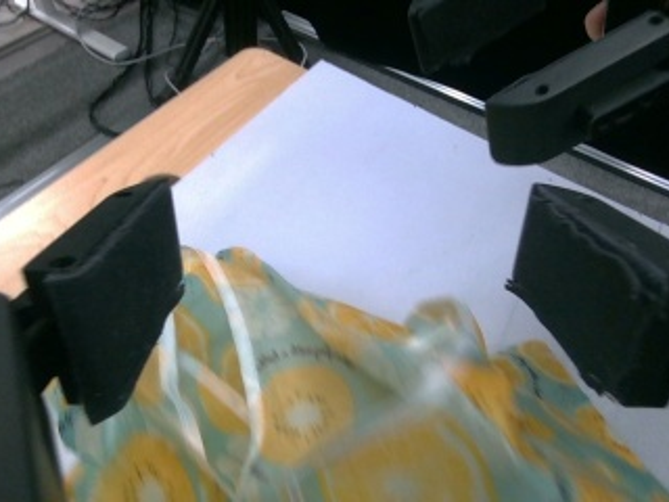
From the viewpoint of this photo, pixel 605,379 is 3.2 in away.
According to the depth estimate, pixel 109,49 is 56.4 in from the camera.
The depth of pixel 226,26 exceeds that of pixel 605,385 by 52.4 in.
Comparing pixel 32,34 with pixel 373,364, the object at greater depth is pixel 32,34.
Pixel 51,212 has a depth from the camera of 15.2 in.
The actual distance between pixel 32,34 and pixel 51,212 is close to 58.8 in.
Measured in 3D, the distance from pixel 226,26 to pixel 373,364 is 57.2 in.
